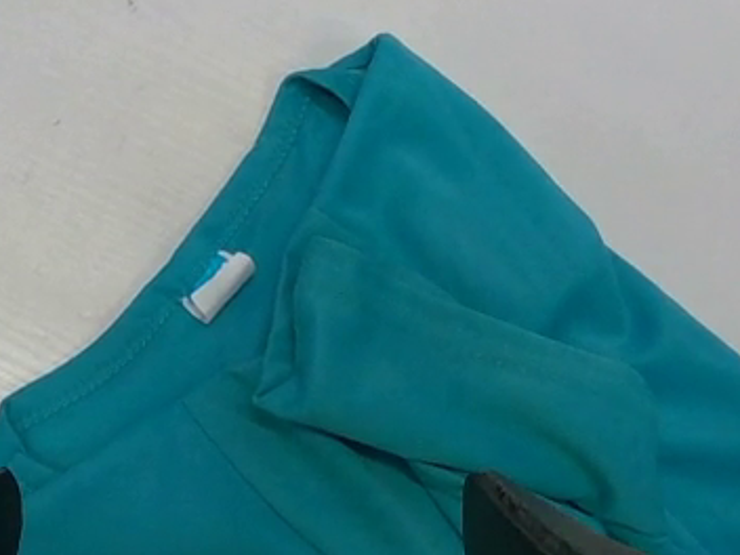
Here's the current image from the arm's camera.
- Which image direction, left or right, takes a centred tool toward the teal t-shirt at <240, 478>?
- Left.
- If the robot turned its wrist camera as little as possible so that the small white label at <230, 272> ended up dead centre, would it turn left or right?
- Left.
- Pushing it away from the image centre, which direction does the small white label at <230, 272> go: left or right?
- Left.
